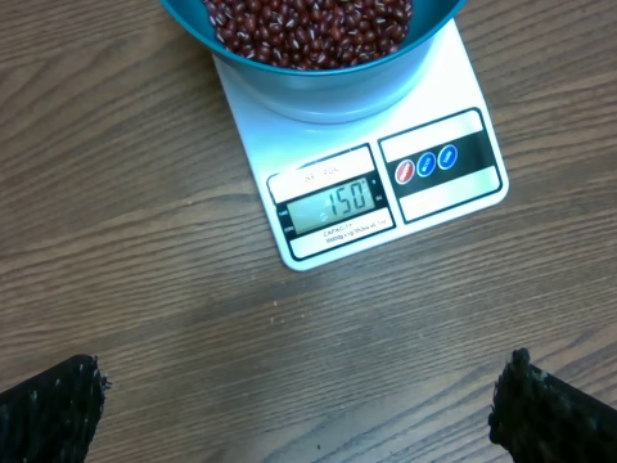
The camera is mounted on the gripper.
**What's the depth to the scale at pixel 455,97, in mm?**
The camera is 261 mm from the scale at pixel 455,97.

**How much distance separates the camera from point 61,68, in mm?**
Point 61,68 sits about 283 mm away.

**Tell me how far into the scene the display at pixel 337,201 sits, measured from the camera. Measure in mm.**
It's 262 mm away.

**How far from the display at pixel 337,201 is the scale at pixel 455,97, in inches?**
About 3.9 in apart.

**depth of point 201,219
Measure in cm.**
It's 27.7 cm away.

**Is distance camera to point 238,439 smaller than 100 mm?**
no

